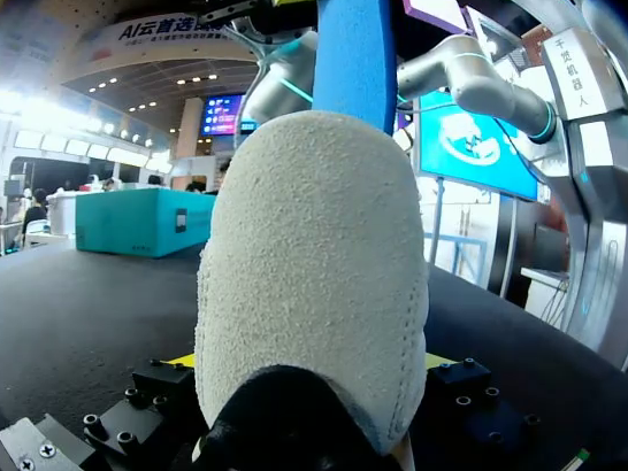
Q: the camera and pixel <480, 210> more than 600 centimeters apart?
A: no
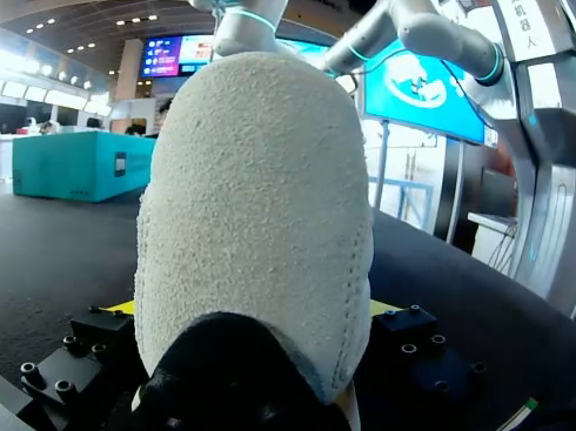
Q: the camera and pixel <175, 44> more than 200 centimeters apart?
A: yes
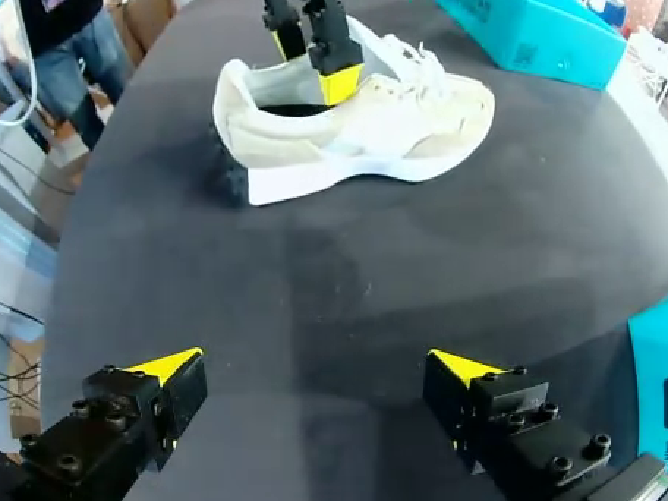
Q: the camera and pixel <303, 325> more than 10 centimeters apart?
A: yes
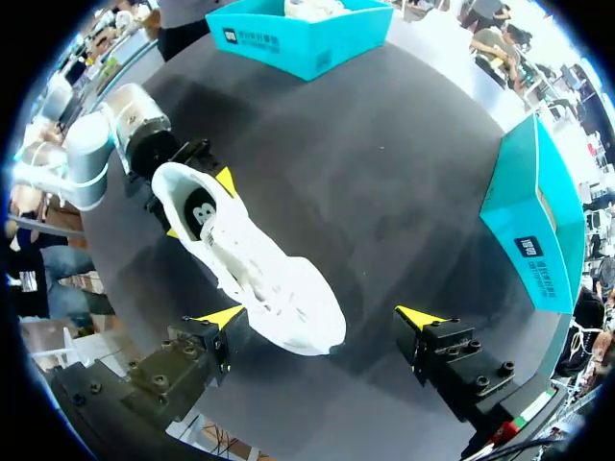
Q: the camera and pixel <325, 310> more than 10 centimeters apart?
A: yes
